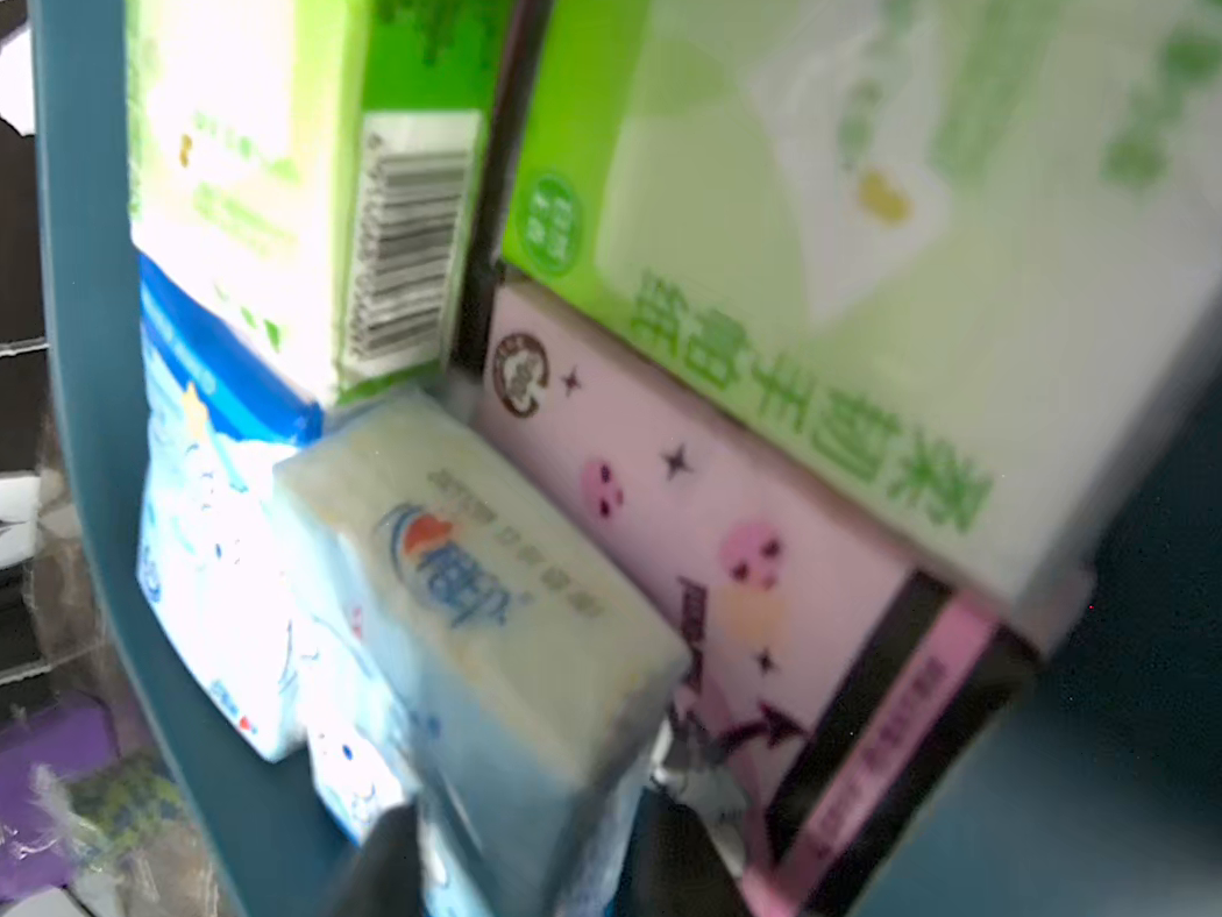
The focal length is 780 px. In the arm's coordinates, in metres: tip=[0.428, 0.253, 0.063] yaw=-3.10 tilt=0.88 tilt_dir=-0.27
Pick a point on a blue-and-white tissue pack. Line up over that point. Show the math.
Blue-and-white tissue pack: pixel (487, 635)
Spot straight below the gripper: (531, 829)
Gap right in the image ≈ 0.000 m
Gap up in the image ≈ 0.027 m
Image right, in the arm's axes = (cos(yaw), sin(yaw)) = (cos(-3.10), sin(-3.10)) = (-0.999, -0.042)
Image up, in the arm's axes = (-sin(yaw), cos(yaw)) = (0.042, -0.999)
Move = gap right · image right + gap up · image up = 0.000 · (-0.999, -0.042) + 0.027 · (0.042, -0.999) = (0.001, -0.027) m
New position = tip + move = (0.428, 0.253) + (0.001, -0.027) = (0.429, 0.226) m
Distance to move = √(0.001² + (-0.027)²) = 0.027 m
Lined up already (within 0.02 m)? 0.027 ≥ 0.02, so no
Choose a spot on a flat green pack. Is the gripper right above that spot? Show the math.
Flat green pack: pixel (932, 150)
Spot straight below the gripper: (531, 829)
Gap right in the image ≈ 0.032 m
Gap up in the image ≈ 0.075 m
Image right, in the arm's axes = (cos(yaw), sin(yaw)) = (cos(-3.10), sin(-3.10)) = (-0.999, -0.042)
Image up, in the arm's axes = (-sin(yaw), cos(yaw)) = (0.042, -0.999)
Move = gap right · image right + gap up · image up = 0.032 · (-0.999, -0.042) + 0.075 · (0.042, -0.999) = (-0.029, -0.076) m
New position = tip + move = (0.428, 0.253) + (-0.029, -0.076) = (0.399, 0.177) m
Distance to move = √((-0.029)² + (-0.076)²) = 0.081 m
Lined up (within 0.02 m)? 0.081 ≥ 0.02, so no
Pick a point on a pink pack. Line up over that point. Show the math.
Pink pack: pixel (753, 562)
Spot straight below the gripper: (531, 829)
Gap right in the image ≈ 0.018 m
Gap up in the image ≈ 0.035 m
Image right, in the arm's axes = (cos(yaw), sin(yaw)) = (cos(-3.10), sin(-3.10)) = (-0.999, -0.042)
Image up, in the arm's axes = (-sin(yaw), cos(yaw)) = (0.042, -0.999)
Move = gap right · image right + gap up · image up = 0.018 · (-0.999, -0.042) + 0.035 · (0.042, -0.999) = (-0.017, -0.036) m
New position = tip + move = (0.428, 0.253) + (-0.017, -0.036) = (0.411, 0.217) m
Distance to move = √((-0.017)² + (-0.036)²) = 0.040 m
Lined up already (within 0.02 m)? 0.040 ≥ 0.02, so no
